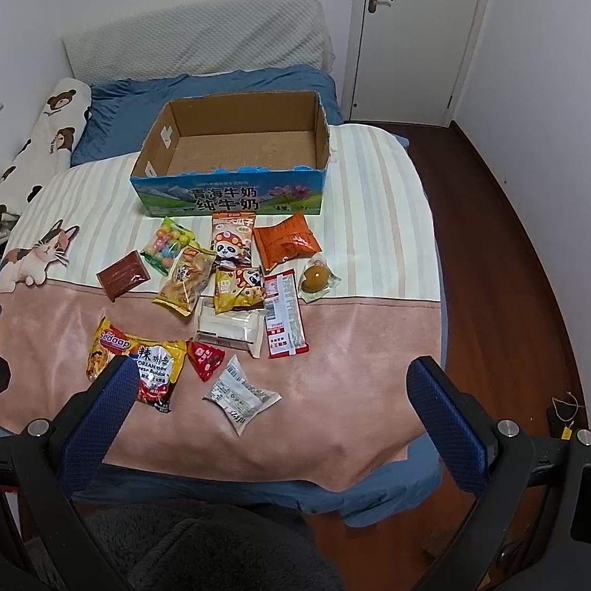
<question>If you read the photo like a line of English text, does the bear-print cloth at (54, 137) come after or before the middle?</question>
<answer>before</answer>
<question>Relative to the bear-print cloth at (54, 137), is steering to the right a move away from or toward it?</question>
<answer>away from</answer>
